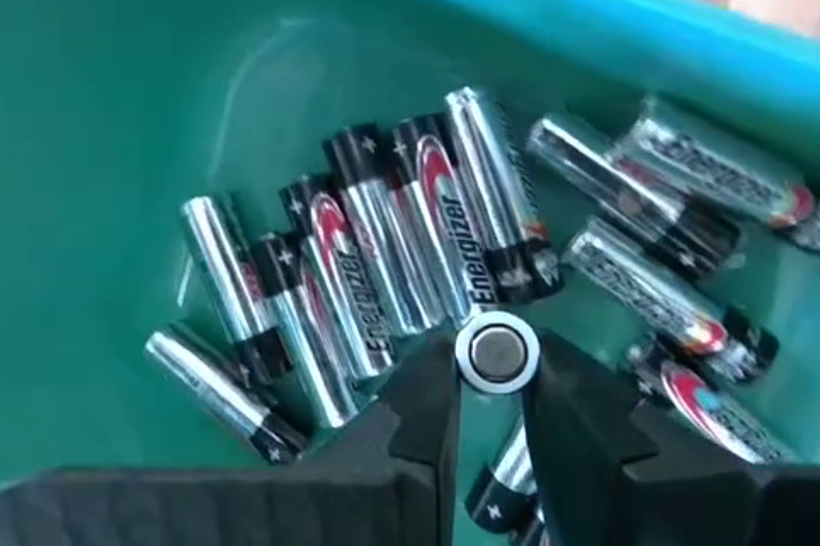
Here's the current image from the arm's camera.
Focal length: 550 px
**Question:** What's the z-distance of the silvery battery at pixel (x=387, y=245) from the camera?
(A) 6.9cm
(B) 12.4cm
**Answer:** B

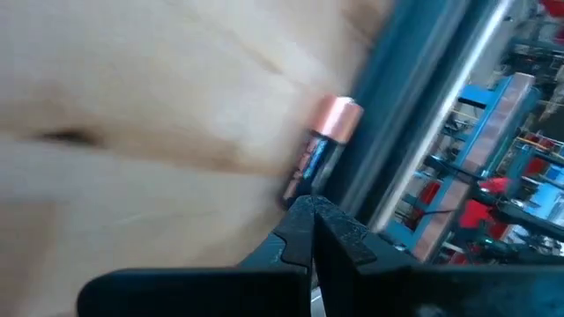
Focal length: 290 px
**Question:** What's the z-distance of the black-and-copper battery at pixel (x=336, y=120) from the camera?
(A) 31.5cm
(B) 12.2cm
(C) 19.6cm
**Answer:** B

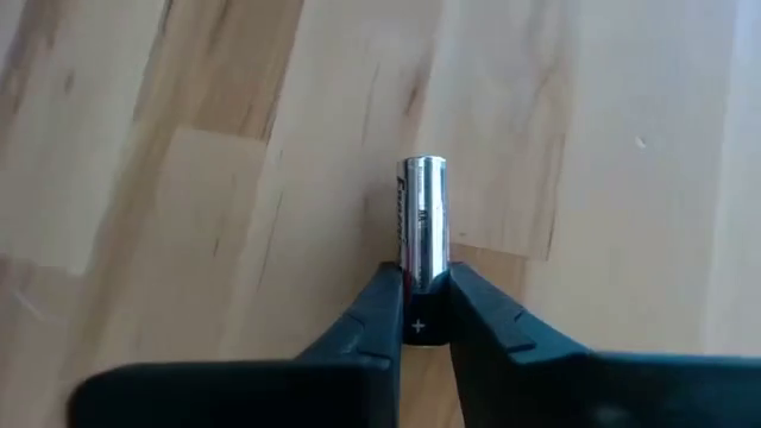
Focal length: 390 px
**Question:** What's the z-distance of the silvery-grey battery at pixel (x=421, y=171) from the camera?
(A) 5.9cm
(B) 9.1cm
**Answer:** B

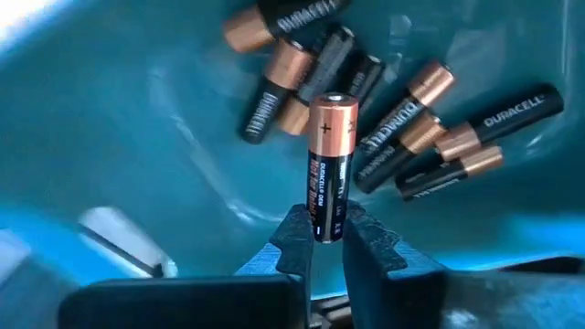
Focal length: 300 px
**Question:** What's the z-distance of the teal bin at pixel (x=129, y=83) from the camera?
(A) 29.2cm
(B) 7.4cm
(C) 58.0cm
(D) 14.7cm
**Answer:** D

